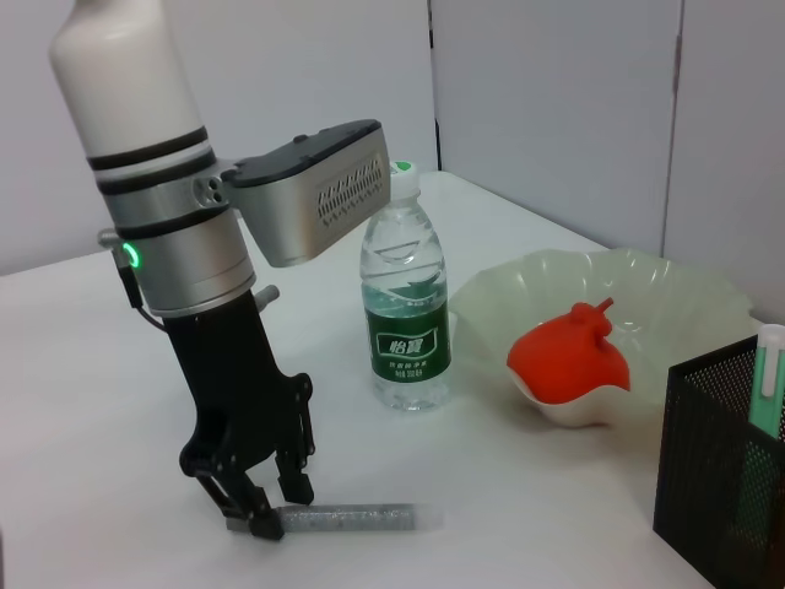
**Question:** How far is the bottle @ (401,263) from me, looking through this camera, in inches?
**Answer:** 19.2 in.

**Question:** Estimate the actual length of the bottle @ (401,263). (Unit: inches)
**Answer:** It's about 7.1 in long.

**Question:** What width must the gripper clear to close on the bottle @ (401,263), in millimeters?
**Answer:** I'd estimate 57 mm.

